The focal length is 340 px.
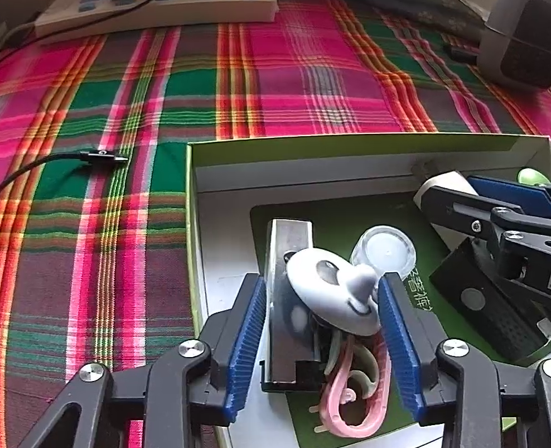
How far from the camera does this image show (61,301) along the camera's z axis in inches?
5.39

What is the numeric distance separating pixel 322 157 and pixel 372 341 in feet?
0.300

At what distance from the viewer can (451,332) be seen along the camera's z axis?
142 millimetres

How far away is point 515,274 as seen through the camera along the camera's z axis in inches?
3.56

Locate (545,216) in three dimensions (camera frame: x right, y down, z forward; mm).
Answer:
(136, -1, 136)

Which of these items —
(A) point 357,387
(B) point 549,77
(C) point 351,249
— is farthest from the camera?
(B) point 549,77

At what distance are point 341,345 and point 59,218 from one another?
0.152 metres

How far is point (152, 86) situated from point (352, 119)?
0.146m

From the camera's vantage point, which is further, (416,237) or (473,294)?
(416,237)

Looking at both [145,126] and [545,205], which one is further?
[145,126]

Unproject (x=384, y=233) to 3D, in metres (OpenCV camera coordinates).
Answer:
(0.049, 0.005, 0.148)

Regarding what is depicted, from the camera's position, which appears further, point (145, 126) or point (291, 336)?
point (145, 126)

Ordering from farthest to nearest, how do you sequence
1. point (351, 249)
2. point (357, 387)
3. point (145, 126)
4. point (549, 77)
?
point (549, 77) > point (145, 126) > point (351, 249) > point (357, 387)

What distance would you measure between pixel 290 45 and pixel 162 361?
27.8 cm

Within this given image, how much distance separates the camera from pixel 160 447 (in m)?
0.052

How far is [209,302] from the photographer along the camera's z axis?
5.67 inches

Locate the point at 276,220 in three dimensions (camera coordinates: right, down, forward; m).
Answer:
(0.001, -0.002, 0.159)

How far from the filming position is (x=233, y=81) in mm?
231

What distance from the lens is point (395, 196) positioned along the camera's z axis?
184 mm

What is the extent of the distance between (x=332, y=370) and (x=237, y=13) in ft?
1.021

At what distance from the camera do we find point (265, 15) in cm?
29.3

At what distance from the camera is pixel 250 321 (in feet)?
0.324

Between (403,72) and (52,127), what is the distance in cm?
28.4
